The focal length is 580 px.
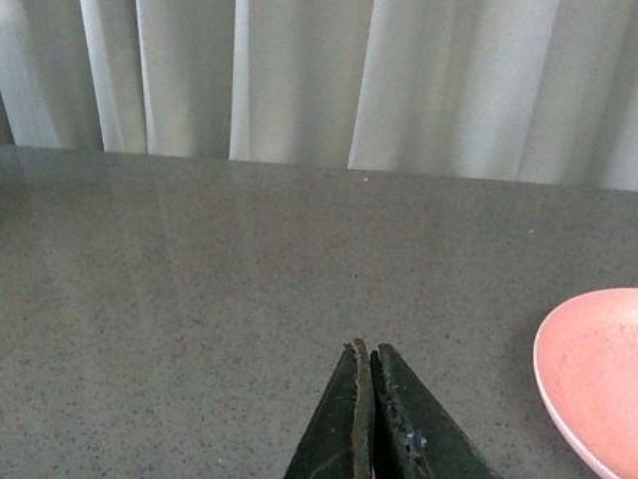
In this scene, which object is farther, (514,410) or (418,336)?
(418,336)

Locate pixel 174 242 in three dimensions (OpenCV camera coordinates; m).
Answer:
(-0.147, 0.003, 0.586)

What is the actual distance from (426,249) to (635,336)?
0.199 metres

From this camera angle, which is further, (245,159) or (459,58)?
(245,159)

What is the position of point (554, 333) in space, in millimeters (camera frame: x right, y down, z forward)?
(179, 71, 438)

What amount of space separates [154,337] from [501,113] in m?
0.459

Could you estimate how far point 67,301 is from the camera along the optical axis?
501mm

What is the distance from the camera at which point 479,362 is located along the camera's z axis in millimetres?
439

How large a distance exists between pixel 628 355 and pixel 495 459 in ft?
0.518

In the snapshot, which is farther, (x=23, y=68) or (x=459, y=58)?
(x=23, y=68)

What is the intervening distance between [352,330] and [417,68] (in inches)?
13.40

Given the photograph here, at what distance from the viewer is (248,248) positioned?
1.896 feet

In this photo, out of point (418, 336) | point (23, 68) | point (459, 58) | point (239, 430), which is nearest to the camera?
point (239, 430)

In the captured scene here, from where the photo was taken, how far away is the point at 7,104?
0.764 metres

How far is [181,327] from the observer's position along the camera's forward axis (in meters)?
0.472

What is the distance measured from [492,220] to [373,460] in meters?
0.572

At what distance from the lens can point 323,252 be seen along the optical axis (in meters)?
0.570

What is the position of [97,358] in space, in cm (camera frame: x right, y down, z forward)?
(-17.0, 9.1, 44.0)

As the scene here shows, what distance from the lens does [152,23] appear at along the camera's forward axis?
0.648 meters

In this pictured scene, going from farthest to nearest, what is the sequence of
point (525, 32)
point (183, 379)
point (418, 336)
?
1. point (525, 32)
2. point (418, 336)
3. point (183, 379)

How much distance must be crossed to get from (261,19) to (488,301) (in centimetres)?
38.3

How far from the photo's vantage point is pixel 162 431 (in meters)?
0.381

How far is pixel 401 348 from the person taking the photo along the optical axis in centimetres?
45.3
